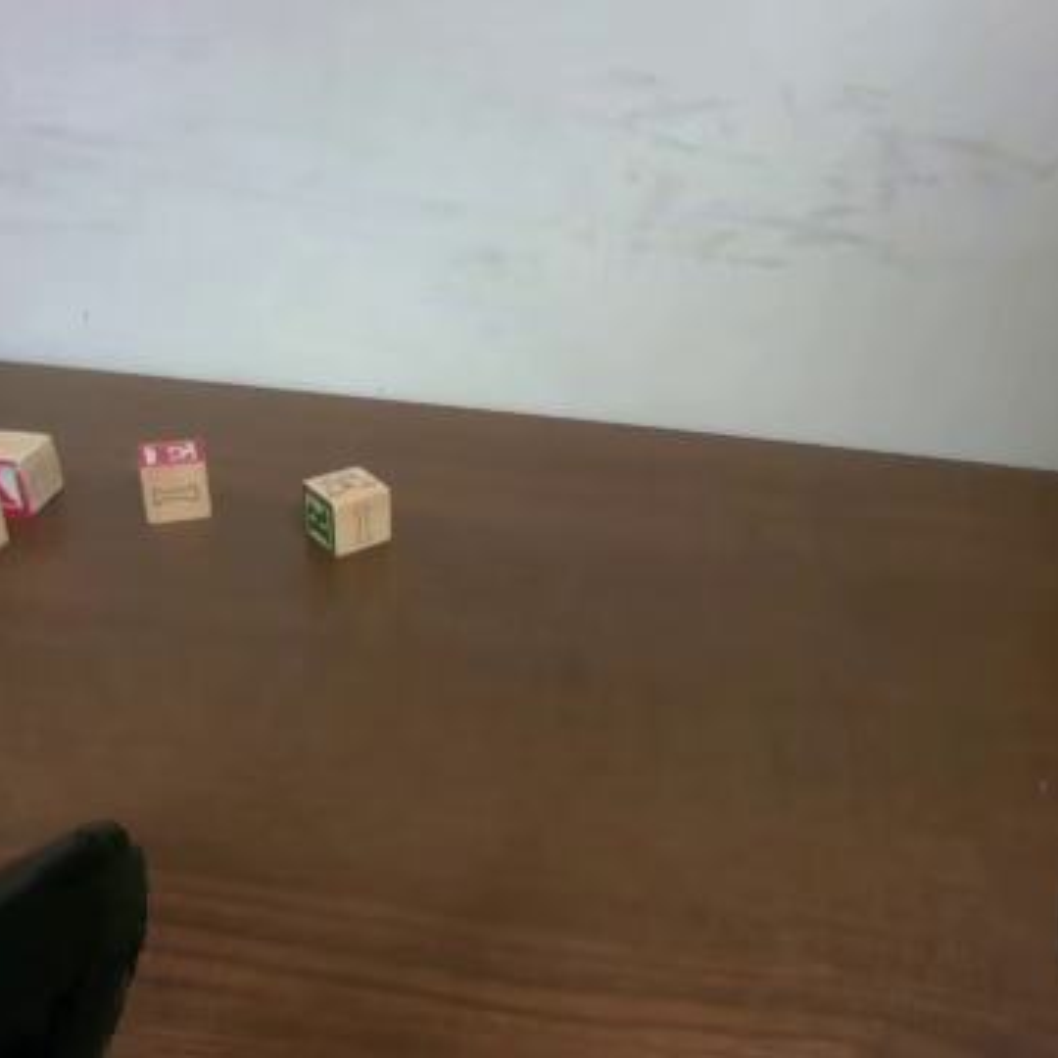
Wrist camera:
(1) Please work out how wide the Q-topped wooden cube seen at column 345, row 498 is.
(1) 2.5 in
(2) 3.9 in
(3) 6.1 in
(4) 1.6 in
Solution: 4
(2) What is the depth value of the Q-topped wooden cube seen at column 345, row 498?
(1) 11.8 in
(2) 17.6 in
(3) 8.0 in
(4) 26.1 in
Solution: 2
